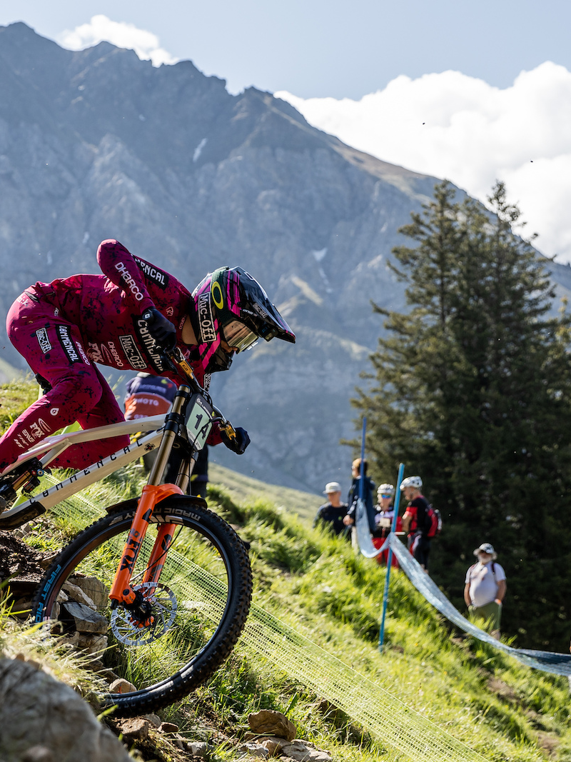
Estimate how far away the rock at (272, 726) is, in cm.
439.8
